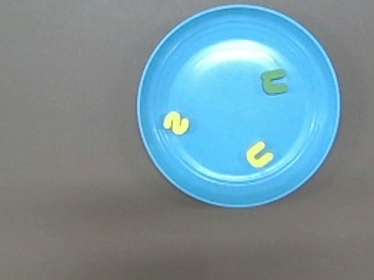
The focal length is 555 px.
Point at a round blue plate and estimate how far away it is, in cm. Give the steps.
Location: (214, 75)
Edges: (167, 35), (311, 178)
Size in the image = sqrt((311 - 167)^2 + (178 - 35)^2) = 203 px
True size: about 20.0 cm
Depth = focal length * true size / size in the image = 555 * 20.0 / 203 = 54.7 cm
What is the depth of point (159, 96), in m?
0.549
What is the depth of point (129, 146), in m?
0.571
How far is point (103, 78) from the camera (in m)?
0.558
